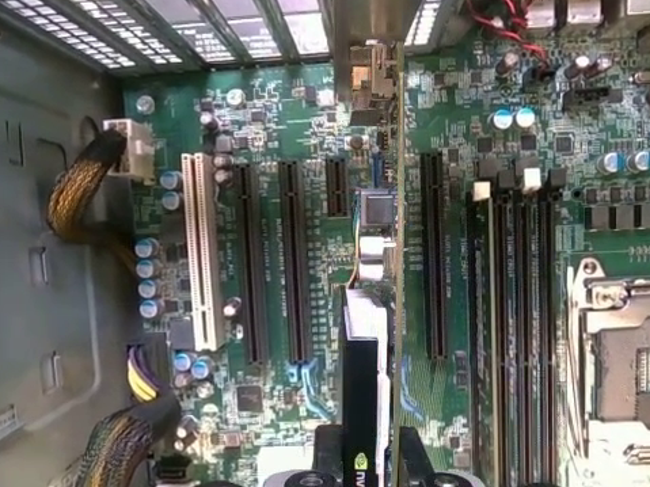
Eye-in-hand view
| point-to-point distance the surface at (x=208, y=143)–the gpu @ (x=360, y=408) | 6 inches |
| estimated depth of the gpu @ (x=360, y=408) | 5 inches |
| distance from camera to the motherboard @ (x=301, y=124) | 9 inches |
